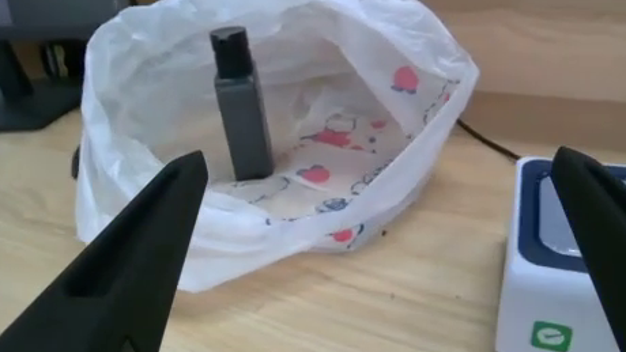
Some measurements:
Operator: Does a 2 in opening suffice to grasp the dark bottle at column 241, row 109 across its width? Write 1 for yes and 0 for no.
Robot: 1
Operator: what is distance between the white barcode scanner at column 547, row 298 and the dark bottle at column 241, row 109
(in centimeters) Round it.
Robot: It's about 28 cm.
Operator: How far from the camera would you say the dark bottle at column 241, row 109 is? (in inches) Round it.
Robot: The dark bottle at column 241, row 109 sits about 15 in away.
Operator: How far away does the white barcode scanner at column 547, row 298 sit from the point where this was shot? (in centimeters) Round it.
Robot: Estimated at 22 cm.
